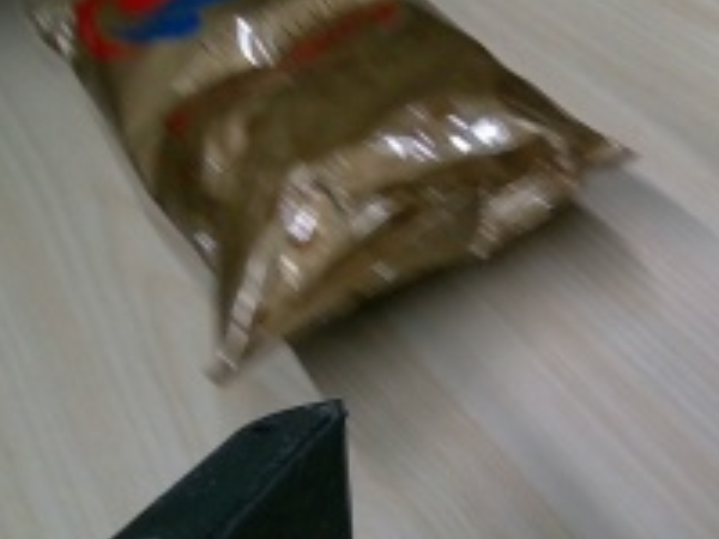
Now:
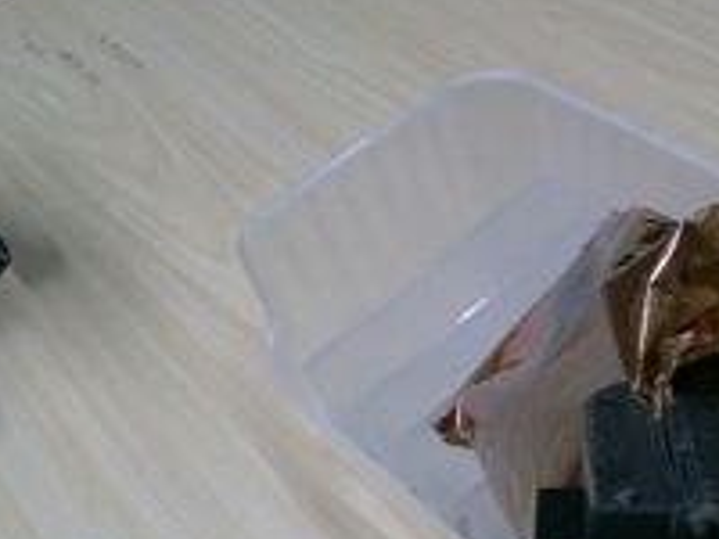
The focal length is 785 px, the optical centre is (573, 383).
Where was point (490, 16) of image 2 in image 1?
out of view
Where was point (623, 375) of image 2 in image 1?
moved
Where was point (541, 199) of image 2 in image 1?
out of view
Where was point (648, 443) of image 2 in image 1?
on the gripper
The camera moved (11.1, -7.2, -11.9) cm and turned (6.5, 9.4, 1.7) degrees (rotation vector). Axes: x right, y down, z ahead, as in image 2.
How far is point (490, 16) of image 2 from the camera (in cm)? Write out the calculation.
In image 1: out of view, so can't triangulate
Depth by eye ≈ 48.6 cm
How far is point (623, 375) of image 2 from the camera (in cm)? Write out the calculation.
In image 1: it moved, so can't triangulate
Depth by eye ≈ 11.9 cm
